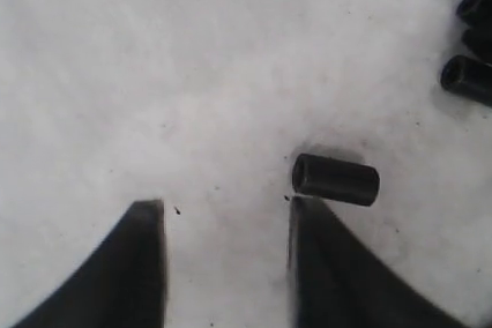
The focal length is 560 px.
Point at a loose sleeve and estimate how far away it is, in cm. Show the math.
Location: (335, 179)
Endpoints: (293, 171), (379, 188)
Apparent size = √((379 - 293)² + (188 - 171)²) = 88 px
Actual size ≈ 3.9 cm
Depth = focal length × actual size / apparent size = 560 × 3.9 / 88 = 24.8 cm
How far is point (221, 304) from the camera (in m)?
0.249
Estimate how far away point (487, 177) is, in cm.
27.6
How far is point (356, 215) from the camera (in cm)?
26.3
